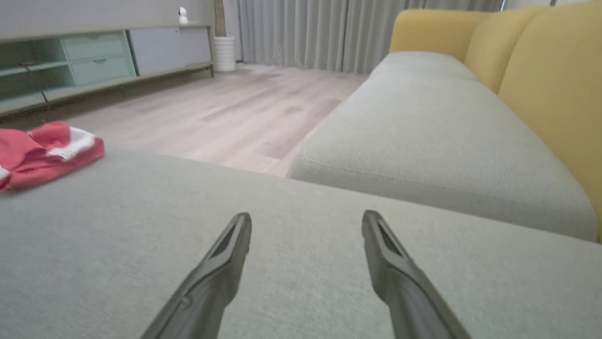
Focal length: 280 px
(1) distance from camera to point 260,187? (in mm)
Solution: about 363 mm
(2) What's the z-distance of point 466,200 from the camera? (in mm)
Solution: about 448 mm
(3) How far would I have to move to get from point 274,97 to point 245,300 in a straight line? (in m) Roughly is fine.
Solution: about 2.23 m
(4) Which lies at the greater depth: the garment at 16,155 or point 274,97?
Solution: point 274,97
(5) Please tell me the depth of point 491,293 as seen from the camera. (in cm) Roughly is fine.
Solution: about 21 cm
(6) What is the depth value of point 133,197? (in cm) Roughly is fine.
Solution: about 33 cm
